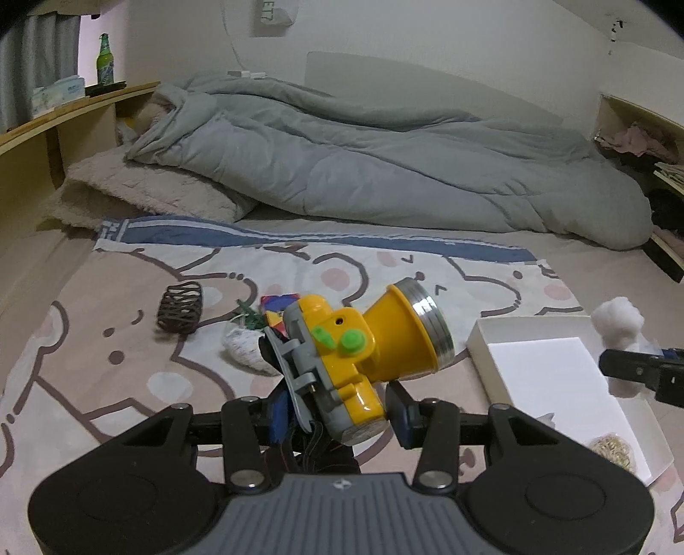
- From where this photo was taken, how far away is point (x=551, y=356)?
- 44 cm
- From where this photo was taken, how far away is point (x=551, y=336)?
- 46 cm
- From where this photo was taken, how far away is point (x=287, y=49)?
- 83 cm
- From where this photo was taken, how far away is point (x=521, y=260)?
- 65 cm
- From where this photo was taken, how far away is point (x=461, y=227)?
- 75 cm
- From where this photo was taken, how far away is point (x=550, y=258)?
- 71 cm
